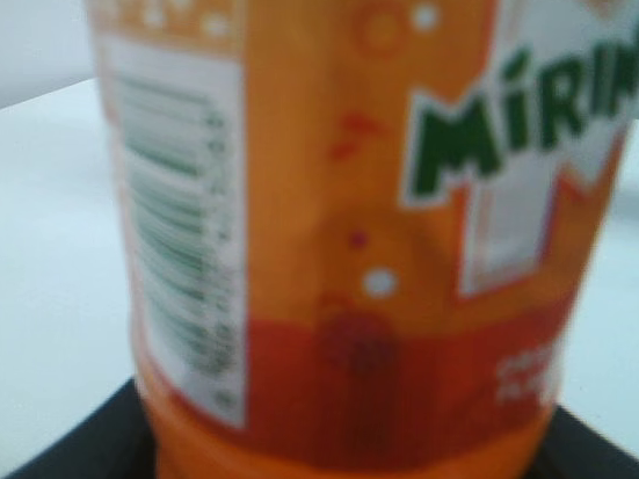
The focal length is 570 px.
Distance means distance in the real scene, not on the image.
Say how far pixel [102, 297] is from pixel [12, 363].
That's roughly 49 mm.
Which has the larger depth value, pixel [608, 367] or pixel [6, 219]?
It would be pixel [6, 219].
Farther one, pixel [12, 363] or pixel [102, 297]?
Pixel [102, 297] sits farther back.
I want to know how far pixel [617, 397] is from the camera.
Pixel [617, 397] sits about 194 mm away.
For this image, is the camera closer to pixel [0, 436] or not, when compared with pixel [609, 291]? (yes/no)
Yes
